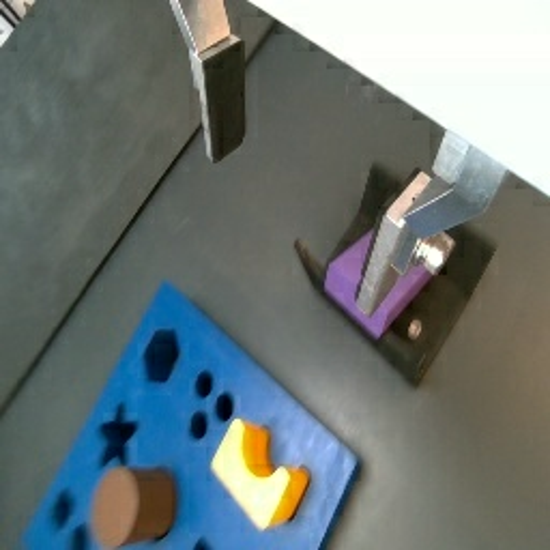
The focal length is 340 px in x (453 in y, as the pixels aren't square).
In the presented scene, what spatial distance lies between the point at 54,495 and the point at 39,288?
0.210 m

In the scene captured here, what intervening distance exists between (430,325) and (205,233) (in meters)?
0.264

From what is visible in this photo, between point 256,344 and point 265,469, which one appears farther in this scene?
point 256,344

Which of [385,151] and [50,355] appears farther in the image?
[50,355]

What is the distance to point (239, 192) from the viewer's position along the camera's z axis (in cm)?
41.9

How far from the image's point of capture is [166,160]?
1.520 feet

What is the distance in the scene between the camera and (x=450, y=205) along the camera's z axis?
0.094m

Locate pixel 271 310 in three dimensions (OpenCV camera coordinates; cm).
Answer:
(0.3, 2.6, 35.7)

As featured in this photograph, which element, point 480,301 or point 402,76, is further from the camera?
point 480,301

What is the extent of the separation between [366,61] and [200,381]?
275mm

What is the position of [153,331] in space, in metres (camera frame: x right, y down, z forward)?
(-0.116, 0.041, 0.338)

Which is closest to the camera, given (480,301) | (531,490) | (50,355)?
(531,490)

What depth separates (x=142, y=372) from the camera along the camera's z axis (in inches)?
12.91

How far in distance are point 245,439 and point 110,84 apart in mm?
386

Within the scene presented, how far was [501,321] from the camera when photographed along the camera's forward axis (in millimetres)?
282

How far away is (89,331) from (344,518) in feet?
1.150

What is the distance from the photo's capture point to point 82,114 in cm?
42.6

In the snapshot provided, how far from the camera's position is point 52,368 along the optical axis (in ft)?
1.438

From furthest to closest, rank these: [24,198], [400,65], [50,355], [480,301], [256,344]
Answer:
[50,355] > [24,198] > [256,344] > [480,301] > [400,65]

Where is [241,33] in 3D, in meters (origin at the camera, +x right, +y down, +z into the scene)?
(-0.038, -0.257, 0.469)

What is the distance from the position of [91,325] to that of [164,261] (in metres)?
0.118

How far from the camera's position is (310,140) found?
16.00 inches

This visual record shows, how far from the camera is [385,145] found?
370 mm
